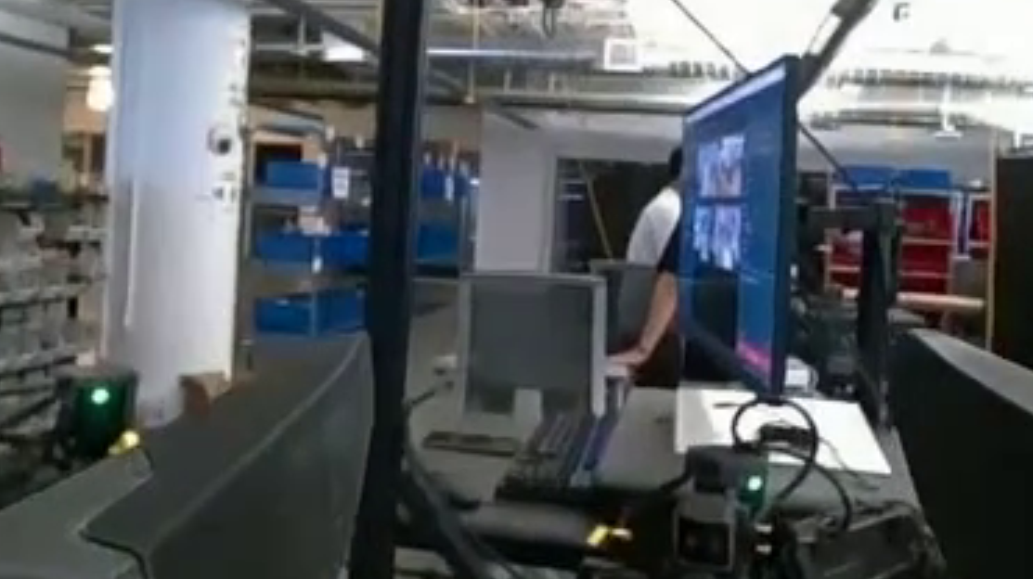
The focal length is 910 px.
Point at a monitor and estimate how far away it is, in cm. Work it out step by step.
Position in the image: (742, 132)
Opposite edges: (733, 376), (741, 81)
Size in pixels = √((741 − 733)² + (376 − 81)²) = 295 px
Actual size ≈ 40.3 cm
Depth = focal length × actual size ÷ size in pixels = 910 × 40.3 ÷ 295 = 124.3 cm
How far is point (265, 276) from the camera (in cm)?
496.9
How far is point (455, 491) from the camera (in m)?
1.249
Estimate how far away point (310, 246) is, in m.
5.009
